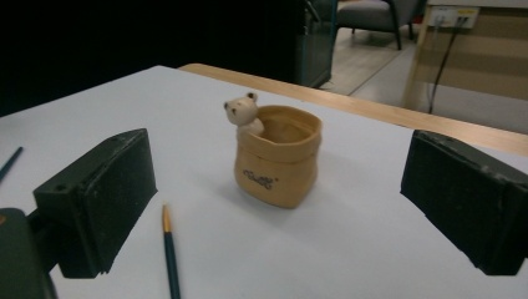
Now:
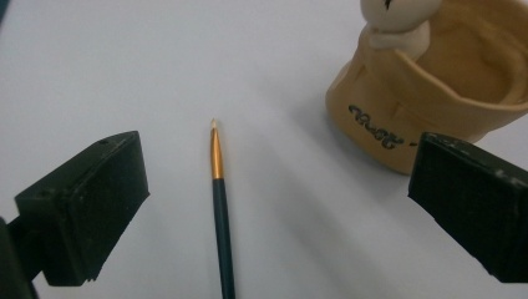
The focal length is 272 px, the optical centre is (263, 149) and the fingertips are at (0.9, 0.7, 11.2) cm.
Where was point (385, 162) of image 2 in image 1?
[272, 201]
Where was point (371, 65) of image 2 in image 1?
[243, 144]
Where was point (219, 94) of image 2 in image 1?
[168, 187]
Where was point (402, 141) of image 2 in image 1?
[272, 179]
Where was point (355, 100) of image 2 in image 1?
[244, 166]
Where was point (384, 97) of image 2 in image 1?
[253, 157]
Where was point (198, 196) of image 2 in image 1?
[153, 247]
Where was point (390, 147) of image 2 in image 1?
[269, 187]
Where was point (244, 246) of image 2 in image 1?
[187, 272]
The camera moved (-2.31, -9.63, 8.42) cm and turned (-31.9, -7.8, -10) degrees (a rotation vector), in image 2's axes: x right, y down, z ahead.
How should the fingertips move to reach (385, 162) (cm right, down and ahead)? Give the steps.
Same point in image 1: (272, 201)
Lens distortion: small
With the camera's turn undone = (272, 201) rotated by (31.9, 7.8, 10) degrees = (316, 49)
Disparity in y = 49 − 162 = -113 px
Pixels from centre = 49 − 149 = -100 px
Depth = (focal length × move down − pixels from centre × move ahead) ÷ disparity = (272 × (-9.63) − (-100) × 8.42) ÷ (-113) = (-2619.36 − (-842)) ÷ (-113) = -1777.36 ÷ (-113) = 15.7 cm
Right of the camera = (x − centre x) × depth ÷ focal length = (385 − 263) × 15.7 ÷ 272 = 7.0 cm
Down from the camera = (y − centre y) × depth ÷ focal length = (162 − 149) × 15.7 ÷ 272 = 0.8 cm
Offset = (right, down, depth) − fingertips = (7.0, 0.8, 15.7) − (0.9, 0.7, 11.2) = (6.1, 0.1, 4.5) cm
If I closed now, would that point be between the fingertips? no
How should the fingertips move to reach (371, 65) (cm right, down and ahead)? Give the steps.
Same point in image 1: (243, 144)
Lens distortion: small
With the camera's turn undone = (243, 144) rotated by (31.9, 7.8, 10) degrees = (297, -27)
Disparity in y = -27 − 65 = -92 px
Pixels from centre = -27 − 149 = -176 px
Depth = (focal length × move down − pixels from centre × move ahead) ÷ disparity = (272 × (-9.63) − (-176) × 8.42) ÷ (-92) = (-2619.36 − (-1481.92)) ÷ (-92) = -1137.44 ÷ (-92) = 12.4 cm
Right of the camera = (x − centre x) × depth ÷ focal length = (371 − 263) × 12.4 ÷ 272 = 4.9 cm
Down from the camera = (y − centre y) × depth ÷ focal length = (65 − 149) × 12.4 ÷ 272 = -3.8 cm
Offset = (right, down, depth) − fingertips = (4.9, -3.8, 12.4) − (0.9, 0.7, 11.2) = (4.0, -4.5, 1.2) cm
If I closed now, would that point be between the fingertips? no
